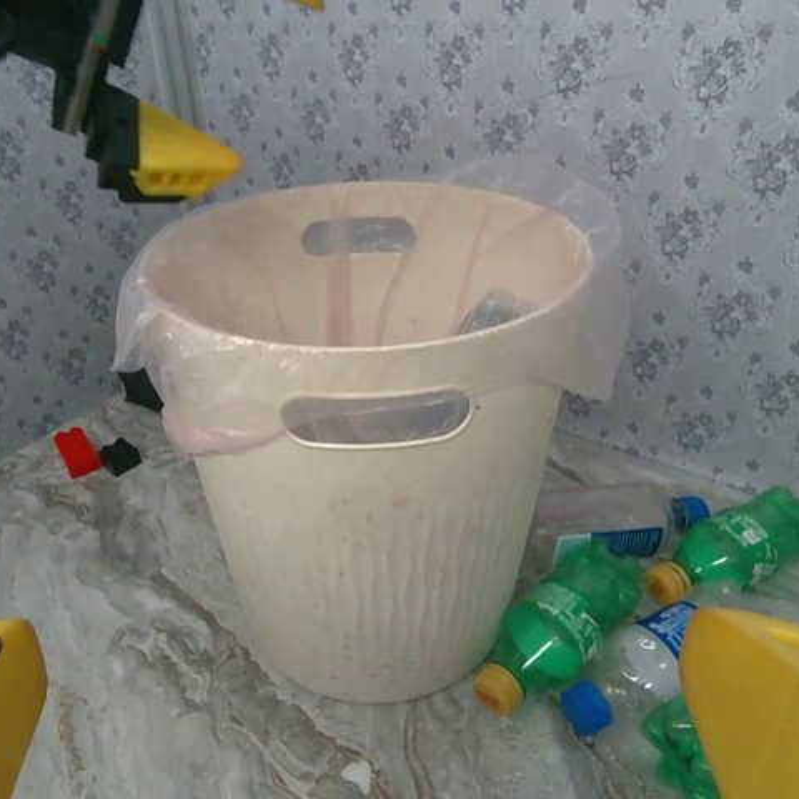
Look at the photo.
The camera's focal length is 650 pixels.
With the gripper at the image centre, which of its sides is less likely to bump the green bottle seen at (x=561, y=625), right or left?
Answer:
left
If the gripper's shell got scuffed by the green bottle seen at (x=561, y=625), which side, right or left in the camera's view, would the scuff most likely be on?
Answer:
right
